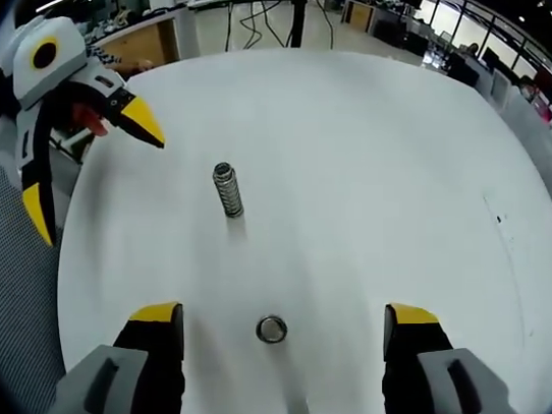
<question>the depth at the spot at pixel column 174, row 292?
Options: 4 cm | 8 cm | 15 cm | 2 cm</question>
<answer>15 cm</answer>
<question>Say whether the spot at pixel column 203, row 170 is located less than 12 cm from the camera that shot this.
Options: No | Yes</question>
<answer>No</answer>
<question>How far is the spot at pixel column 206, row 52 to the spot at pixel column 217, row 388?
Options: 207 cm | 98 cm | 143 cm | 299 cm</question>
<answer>299 cm</answer>
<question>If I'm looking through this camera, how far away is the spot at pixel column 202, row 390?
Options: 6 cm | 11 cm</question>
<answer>11 cm</answer>
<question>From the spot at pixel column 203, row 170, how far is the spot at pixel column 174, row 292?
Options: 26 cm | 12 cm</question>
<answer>12 cm</answer>
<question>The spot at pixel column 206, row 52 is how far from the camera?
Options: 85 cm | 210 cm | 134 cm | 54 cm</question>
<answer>210 cm</answer>
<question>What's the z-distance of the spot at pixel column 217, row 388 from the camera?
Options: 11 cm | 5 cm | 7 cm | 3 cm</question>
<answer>11 cm</answer>
